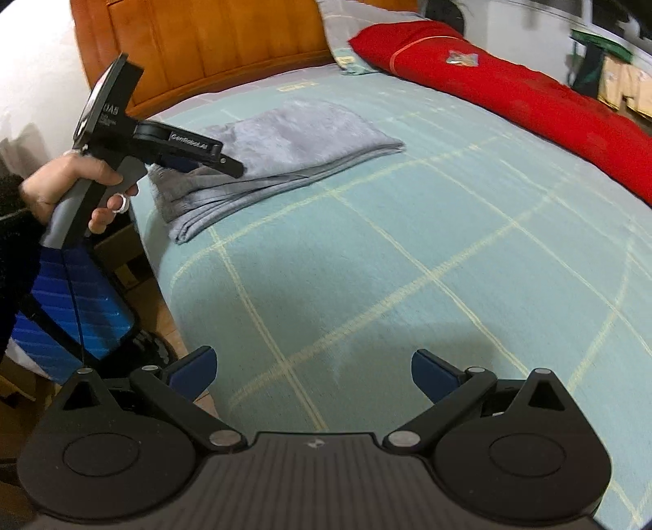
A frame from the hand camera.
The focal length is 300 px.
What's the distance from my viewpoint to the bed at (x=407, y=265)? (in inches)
11.7 inches.

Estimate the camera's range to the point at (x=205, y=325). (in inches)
10.6 inches.

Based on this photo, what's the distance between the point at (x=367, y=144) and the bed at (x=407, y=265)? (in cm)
24.4 centimeters.

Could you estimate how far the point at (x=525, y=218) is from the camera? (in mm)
336 millimeters.

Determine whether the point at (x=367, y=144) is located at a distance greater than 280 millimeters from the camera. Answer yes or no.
Yes.

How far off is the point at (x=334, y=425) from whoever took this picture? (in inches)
7.9 inches.

